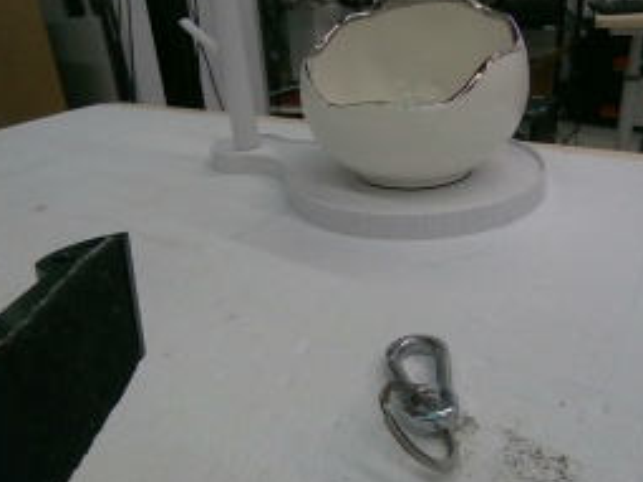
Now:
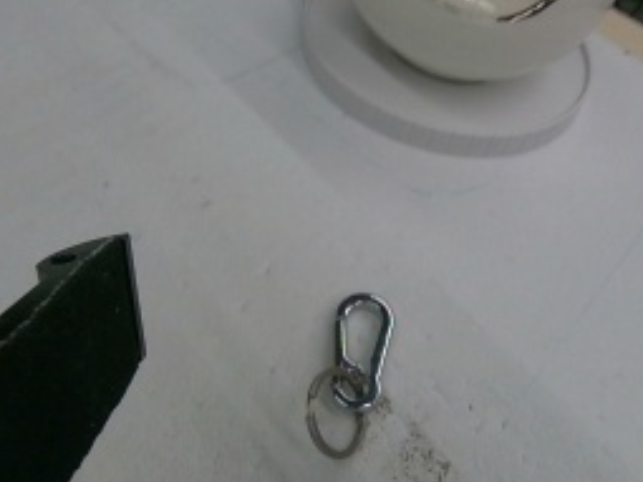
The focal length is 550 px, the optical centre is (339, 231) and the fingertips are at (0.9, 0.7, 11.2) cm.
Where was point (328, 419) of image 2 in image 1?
[416, 440]
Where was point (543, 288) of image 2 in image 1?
[583, 300]
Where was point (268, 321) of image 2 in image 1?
[319, 383]
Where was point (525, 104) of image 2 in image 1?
[497, 188]
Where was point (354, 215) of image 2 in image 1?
[377, 292]
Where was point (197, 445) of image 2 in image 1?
out of view
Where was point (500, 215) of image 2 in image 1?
[514, 262]
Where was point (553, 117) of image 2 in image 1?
[526, 184]
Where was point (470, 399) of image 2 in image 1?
[557, 397]
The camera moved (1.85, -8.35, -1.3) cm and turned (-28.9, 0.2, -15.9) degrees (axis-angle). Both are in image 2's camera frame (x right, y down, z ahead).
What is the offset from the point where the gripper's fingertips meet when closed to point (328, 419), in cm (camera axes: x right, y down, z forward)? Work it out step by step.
Same point in image 1: (416, 440)
Lens distortion: small
With the camera's turn undone = (416, 440) rotated by (28.9, -0.2, 15.9) degrees = (390, 168)
Disparity in y = 168 − 419 = -251 px
Pixels from centre = 168 − 231 = -63 px
Depth = (focal length × move down − pixels from centre × move ahead) / disparity = (550 × (-8.35) − (-63) × (-1.3)) / (-251) = (-4592.5 − 81.9) / (-251) = -4674.4 / (-251) = 18.6 cm
Right of the camera = (x − centre x) × depth / focal length = (328 − 339) × 18.6 / 550 = -0.4 cm
Down from the camera = (y − centre y) × depth / focal length = (419 − 231) × 18.6 / 550 = 6.4 cm
From the fingertips = (right, down, depth) − fingertips = (-0.4, 6.4, 18.6) − (0.9, 0.7, 11.2) = (-1.3, 5.7, 7.4) cm
Between the fingers? no
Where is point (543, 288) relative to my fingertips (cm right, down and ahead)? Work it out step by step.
Same point in image 1: (583, 300)
Lens distortion: small
With the camera's turn undone = (583, 300) rotated by (28.9, -0.2, 15.9) degrees = (600, 85)
Disparity in y = 85 − 288 = -203 px
Pixels from centre = 85 − 231 = -146 px
Depth = (focal length × move down − pixels from centre × move ahead) / disparity = (550 × (-8.35) − (-146) × (-1.3)) / (-203) = (-4592.5 − 189.8) / (-203) = -4782.3 / (-203) = 23.6 cm
Right of the camera = (x − centre x) × depth / focal length = (543 − 339) × 23.6 / 550 = 8.8 cm
Down from the camera = (y − centre y) × depth / focal length = (288 − 231) × 23.6 / 550 = 2.4 cm
From the fingertips = (right, down, depth) − fingertips = (8.8, 2.4, 23.6) − (0.9, 0.7, 11.2) = (7.9, 1.7, 12.4) cm
Between the fingers? no
